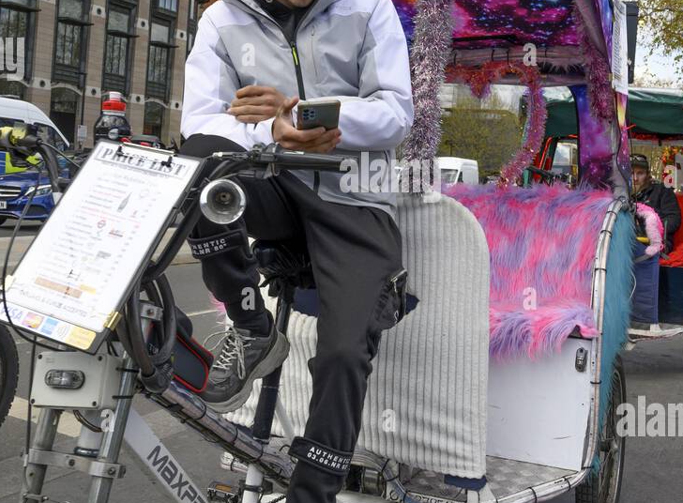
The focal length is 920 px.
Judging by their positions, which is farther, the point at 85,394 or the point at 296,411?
the point at 296,411

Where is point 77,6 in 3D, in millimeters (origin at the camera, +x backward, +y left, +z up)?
(-41186, 11691, 10895)

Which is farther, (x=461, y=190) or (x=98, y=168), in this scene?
(x=461, y=190)

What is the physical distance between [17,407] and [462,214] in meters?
3.66

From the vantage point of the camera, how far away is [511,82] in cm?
549

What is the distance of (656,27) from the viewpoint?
48.8ft

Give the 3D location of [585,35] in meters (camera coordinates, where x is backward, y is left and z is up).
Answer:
(-4.32, -1.17, 1.04)

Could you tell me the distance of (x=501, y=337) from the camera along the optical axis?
10.9ft

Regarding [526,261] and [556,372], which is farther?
[526,261]

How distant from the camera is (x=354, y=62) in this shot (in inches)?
104

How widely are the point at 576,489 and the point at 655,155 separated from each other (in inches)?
440

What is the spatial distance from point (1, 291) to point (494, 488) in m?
1.80

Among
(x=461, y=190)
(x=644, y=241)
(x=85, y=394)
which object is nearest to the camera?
(x=85, y=394)

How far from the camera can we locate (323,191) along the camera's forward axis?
2.53 m

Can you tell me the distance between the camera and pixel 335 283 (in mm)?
2475

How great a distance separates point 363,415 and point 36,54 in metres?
38.4

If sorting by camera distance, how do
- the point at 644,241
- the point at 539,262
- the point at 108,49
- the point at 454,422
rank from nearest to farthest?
the point at 454,422
the point at 539,262
the point at 644,241
the point at 108,49

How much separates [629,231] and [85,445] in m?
2.88

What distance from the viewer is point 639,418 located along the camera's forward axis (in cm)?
605

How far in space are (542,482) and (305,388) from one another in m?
0.88

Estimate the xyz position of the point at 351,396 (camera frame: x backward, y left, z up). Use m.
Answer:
(-2.46, -0.03, -0.38)

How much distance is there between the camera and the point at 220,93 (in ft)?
8.83

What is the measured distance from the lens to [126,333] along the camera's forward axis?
1944mm
